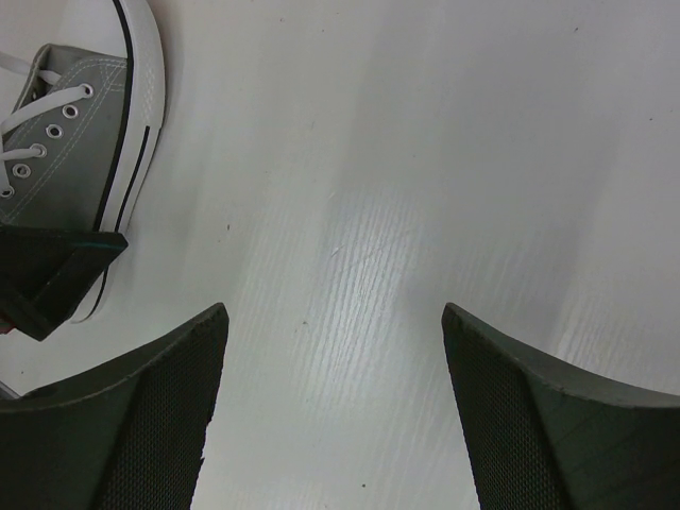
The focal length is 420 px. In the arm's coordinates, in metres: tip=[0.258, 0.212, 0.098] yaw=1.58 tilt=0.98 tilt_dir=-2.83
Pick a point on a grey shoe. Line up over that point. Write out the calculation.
Grey shoe: at (83, 124)
Spot straight below the gripper: (398, 301)
Offset right in the picture ≈ -0.201 m
Offset up in the picture ≈ 0.115 m
Picture right, in the arm's axes = (cos(yaw), sin(yaw)) = (cos(1.58), sin(1.58)) = (-0.009, 1.000)
Picture up, in the arm's axes = (-sin(yaw), cos(yaw)) = (-1.000, -0.009)
Move = offset right × picture right + offset up × picture up = -0.201 × (-0.009, 1.000) + 0.115 × (-1.000, -0.009) = (-0.113, -0.202) m
New position = tip + move = (0.258, 0.212) + (-0.113, -0.202) = (0.145, 0.010) m
Distance to move = √((-0.113)² + (-0.202)²) = 0.231 m
Lined up before the move (within 0.02 m)? 0.231 ≥ 0.02, so no
